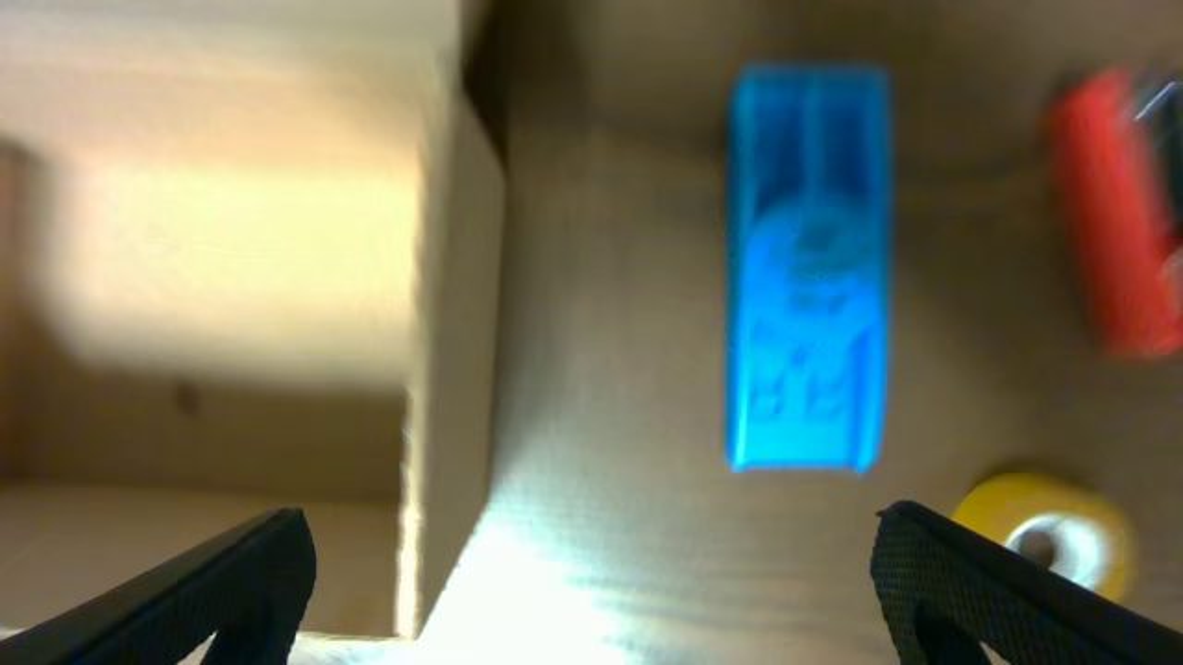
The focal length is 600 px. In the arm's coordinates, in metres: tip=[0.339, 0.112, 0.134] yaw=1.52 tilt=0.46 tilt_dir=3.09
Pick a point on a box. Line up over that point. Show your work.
Box: at (252, 196)
Going straight down, the gripper lands at: (586, 428)
Offset right in the image ≈ -0.134 m
Offset up in the image ≈ 0.090 m
Image right, in the arm's axes = (cos(yaw), sin(yaw)) = (cos(1.52), sin(1.52)) = (0.051, 0.999)
Image up, in the arm's axes = (-sin(yaw), cos(yaw)) = (-0.999, 0.051)
Move = offset right * image right + offset up * image up = -0.134 * (0.051, 0.999) + 0.090 * (-0.999, 0.051) = (-0.097, -0.129) m
Goal = tip + move = (0.339, 0.112) + (-0.097, -0.129) = (0.242, -0.017) m
Distance to move = sqrt((-0.097)^2 + (-0.129)^2) = 0.161 m
Lined up before the move (within 0.02 m)? 0.161 >= 0.02, so no
